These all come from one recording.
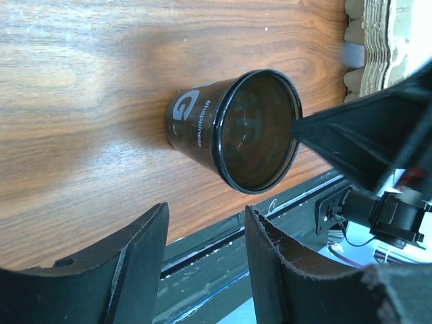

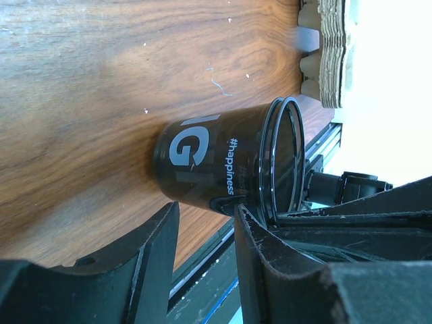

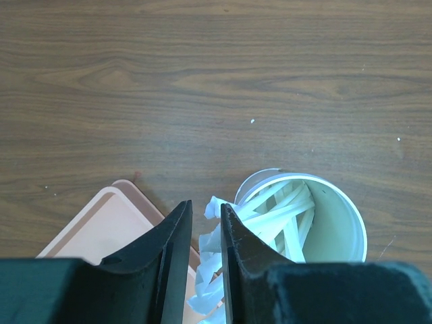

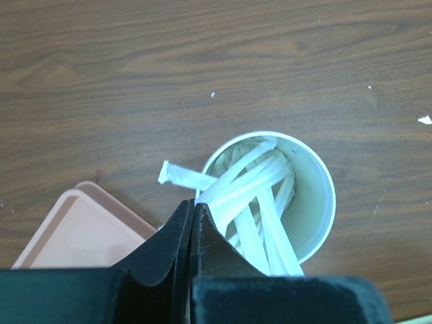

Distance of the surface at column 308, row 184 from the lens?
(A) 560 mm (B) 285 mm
B
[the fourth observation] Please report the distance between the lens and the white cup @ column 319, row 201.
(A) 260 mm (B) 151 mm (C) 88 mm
A
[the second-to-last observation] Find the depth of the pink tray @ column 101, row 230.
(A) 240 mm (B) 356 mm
B
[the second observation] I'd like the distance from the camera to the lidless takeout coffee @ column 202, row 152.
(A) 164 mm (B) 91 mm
A
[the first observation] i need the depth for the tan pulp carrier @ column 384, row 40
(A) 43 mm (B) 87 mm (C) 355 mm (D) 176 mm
C
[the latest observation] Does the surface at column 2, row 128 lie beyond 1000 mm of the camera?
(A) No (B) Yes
A
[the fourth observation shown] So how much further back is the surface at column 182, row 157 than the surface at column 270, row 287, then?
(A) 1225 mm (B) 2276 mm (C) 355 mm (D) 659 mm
C
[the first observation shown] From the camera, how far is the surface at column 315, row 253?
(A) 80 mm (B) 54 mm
A
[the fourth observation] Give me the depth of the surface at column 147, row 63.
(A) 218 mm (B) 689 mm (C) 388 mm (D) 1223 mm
C
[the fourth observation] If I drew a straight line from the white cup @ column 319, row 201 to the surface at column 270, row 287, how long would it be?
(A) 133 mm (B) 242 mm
B
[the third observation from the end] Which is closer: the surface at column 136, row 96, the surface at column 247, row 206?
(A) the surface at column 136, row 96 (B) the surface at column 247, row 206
B
